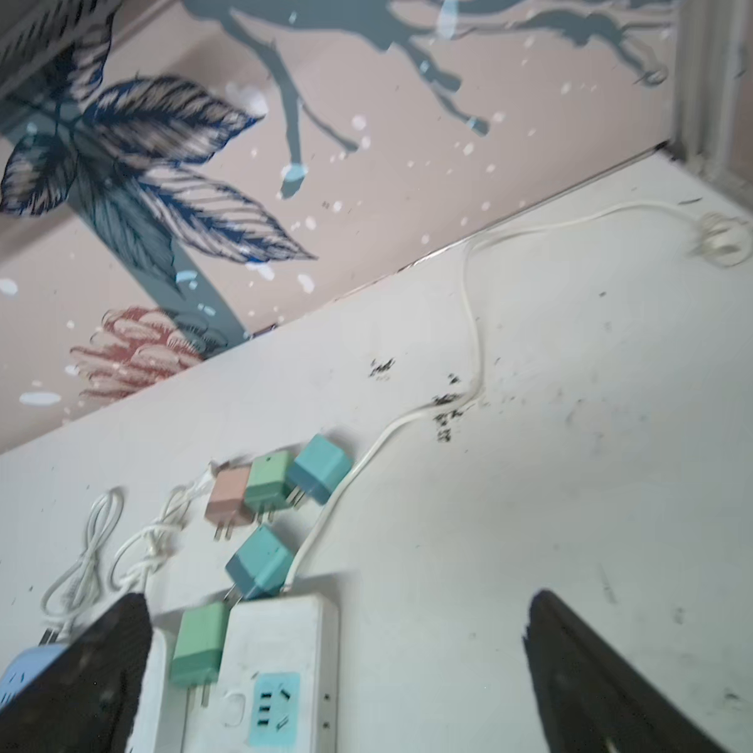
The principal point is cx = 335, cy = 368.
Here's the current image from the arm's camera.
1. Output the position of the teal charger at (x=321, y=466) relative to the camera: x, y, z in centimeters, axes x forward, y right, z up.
36.4, -1.4, -7.8
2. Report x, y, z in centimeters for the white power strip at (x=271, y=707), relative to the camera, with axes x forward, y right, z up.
26.5, -4.2, -19.8
